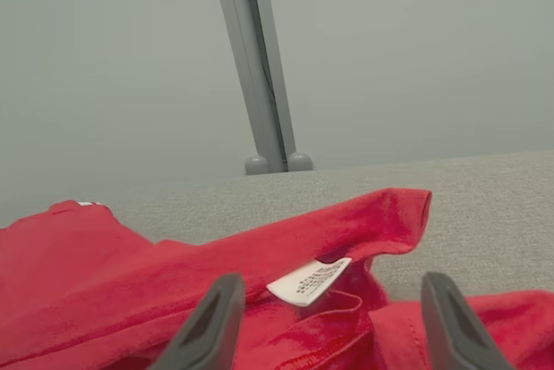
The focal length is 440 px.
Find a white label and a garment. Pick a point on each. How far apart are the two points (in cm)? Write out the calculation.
White label: at (299, 288), depth ≈ 17.1 cm
Garment: at (1, 344), depth ≈ 17.9 cm
Difference across the image ≈ 12.6 cm
Depth difference = 17.9 - 17.1 = 0.8 cm
Total distance = sqrt(difference across the image^2 + depth difference^2) = sqrt(12.6^2 + 0.8^2) = 12.6 cm
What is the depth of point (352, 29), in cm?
59.9
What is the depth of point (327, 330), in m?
0.160
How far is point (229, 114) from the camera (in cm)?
68.7
